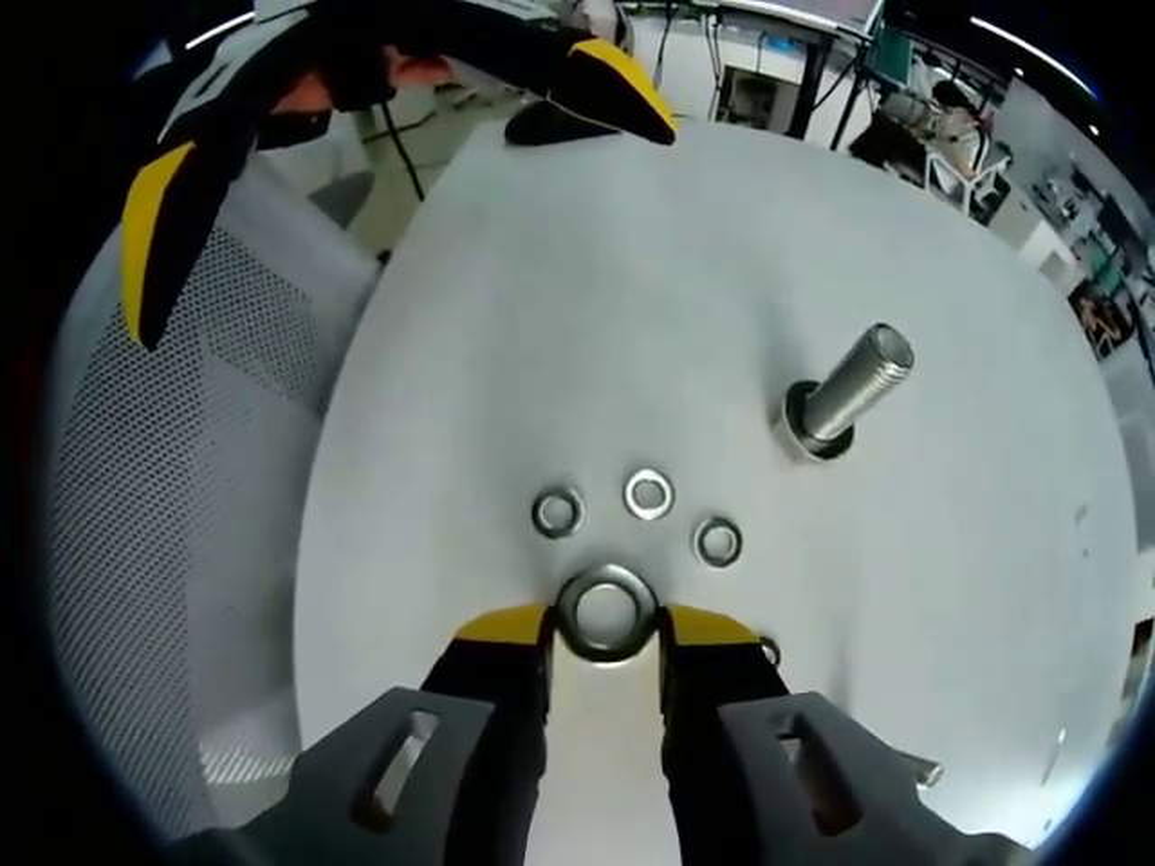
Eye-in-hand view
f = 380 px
The small washer near (646, 477) width (mm)?
Answer:
Around 18 mm across.
Taking depth into account, what's the distance between the small washer near (646, 477) and the large bolt near (820, 410) (mm)?
Answer:
Approximately 71 mm.
